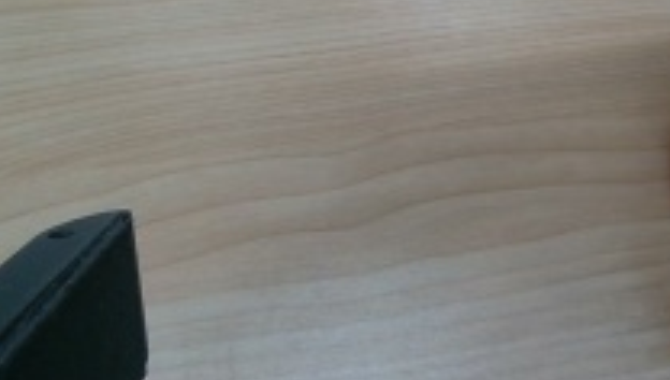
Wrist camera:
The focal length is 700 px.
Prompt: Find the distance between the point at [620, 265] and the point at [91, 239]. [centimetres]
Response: 15.3 cm or so.

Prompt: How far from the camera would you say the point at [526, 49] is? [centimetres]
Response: Roughly 24.3 cm from the viewpoint.

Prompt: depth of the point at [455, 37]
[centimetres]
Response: 24.8 cm, roughly.

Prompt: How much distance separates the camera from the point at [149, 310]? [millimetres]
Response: Somewhere near 195 mm.

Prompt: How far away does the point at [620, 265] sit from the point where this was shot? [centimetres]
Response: Around 19.5 cm.

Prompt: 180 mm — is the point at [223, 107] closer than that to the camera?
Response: No.

